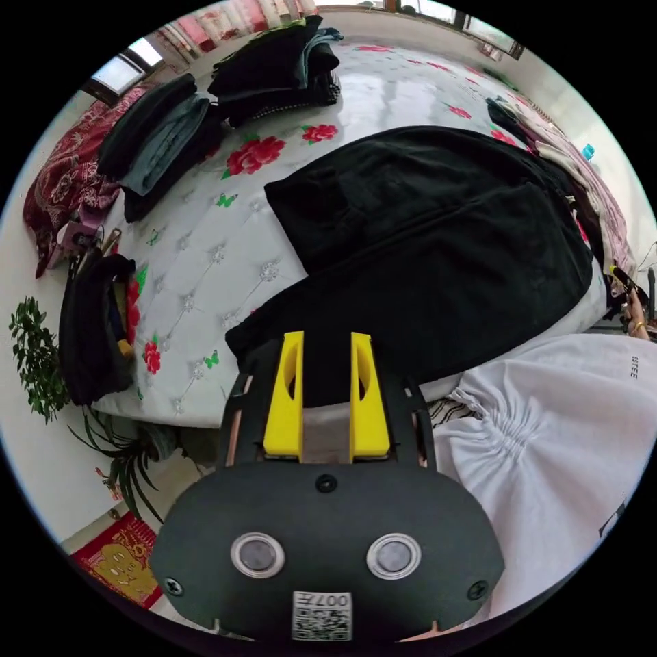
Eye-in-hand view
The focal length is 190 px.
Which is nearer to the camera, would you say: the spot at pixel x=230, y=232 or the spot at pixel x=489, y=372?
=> The spot at pixel x=489, y=372 is nearer the lens.
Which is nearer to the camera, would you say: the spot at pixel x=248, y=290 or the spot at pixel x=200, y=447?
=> The spot at pixel x=248, y=290 is nearer the lens.
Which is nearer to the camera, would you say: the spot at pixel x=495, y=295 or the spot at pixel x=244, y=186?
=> The spot at pixel x=495, y=295 is nearer the lens.
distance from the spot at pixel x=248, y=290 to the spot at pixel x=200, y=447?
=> It comes to 1176 millimeters.
